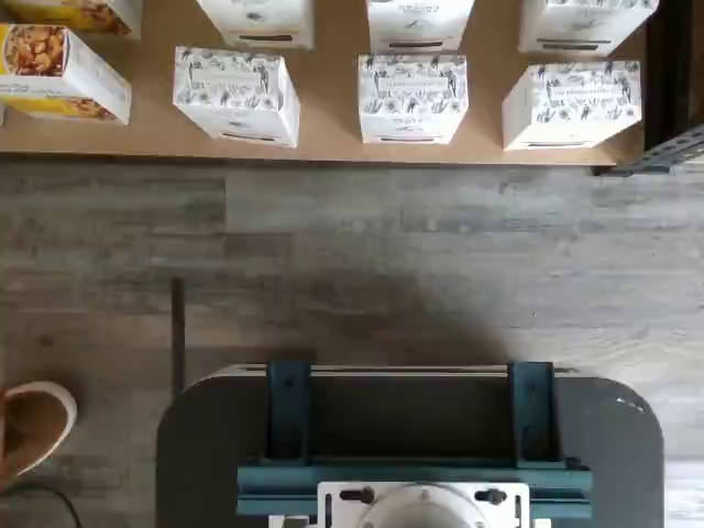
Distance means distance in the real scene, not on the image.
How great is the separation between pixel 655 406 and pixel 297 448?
0.607 m

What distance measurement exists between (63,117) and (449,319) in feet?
2.030

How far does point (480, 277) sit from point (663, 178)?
306 mm

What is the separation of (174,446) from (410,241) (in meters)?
0.476

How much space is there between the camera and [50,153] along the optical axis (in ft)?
3.357

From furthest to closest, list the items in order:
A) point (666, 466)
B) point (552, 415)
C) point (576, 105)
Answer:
point (666, 466), point (576, 105), point (552, 415)

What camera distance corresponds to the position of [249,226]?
101.2cm

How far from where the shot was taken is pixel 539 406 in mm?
627

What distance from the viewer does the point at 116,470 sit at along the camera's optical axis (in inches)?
40.17

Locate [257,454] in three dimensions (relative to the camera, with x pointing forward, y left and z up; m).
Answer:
(0.661, 0.103, -0.178)

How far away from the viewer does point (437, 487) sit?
2.005ft

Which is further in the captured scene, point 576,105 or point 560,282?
point 560,282

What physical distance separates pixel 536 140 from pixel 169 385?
64.1 centimetres

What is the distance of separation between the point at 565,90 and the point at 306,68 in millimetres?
375

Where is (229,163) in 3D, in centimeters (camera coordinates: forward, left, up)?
(101.7, 20.2, 17.3)

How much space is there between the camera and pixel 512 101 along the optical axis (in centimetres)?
85.2

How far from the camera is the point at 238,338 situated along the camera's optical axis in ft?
3.313

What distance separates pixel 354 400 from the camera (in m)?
0.666

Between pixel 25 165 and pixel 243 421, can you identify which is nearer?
pixel 243 421

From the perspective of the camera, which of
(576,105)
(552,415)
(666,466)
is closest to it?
(552,415)

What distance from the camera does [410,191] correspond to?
3.288 ft

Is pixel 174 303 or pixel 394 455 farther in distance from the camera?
pixel 174 303

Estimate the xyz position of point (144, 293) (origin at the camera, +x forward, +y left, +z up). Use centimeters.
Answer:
(101.7, 33.1, -2.6)
